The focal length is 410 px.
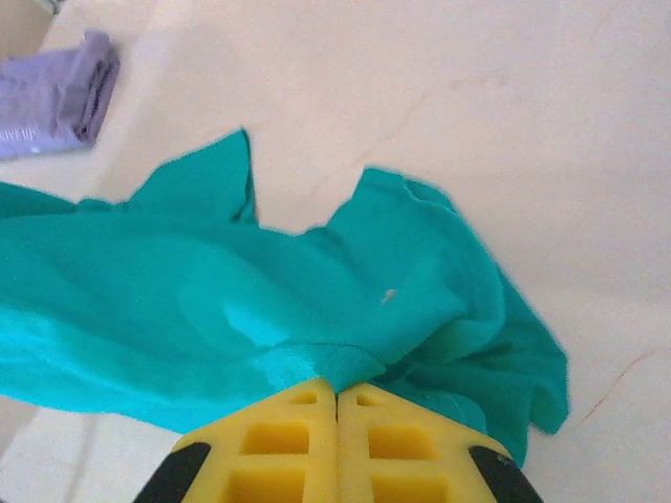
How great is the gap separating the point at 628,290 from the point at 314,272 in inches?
8.51

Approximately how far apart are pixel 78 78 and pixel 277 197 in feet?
1.097

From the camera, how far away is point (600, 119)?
0.313 m

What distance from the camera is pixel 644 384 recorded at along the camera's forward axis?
25.3cm

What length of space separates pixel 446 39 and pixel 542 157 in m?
0.154

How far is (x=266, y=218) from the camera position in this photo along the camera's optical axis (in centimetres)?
38.9

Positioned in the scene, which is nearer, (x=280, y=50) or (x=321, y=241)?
(x=321, y=241)

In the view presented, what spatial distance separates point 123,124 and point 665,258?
22.13 inches

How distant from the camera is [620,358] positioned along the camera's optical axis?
261 millimetres

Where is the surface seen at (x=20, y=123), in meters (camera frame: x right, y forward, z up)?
(-0.395, 0.514, 0.162)

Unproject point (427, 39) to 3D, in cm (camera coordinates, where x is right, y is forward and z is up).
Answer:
(9.0, 39.2, 20.4)

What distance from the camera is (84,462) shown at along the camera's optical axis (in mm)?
373

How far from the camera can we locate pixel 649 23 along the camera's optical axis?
1.062ft

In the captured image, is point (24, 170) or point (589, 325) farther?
point (24, 170)

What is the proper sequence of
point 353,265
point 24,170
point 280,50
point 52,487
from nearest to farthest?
point 353,265 → point 52,487 → point 280,50 → point 24,170

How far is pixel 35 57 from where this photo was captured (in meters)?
0.562

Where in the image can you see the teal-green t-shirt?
(262,305)

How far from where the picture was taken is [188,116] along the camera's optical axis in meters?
0.473
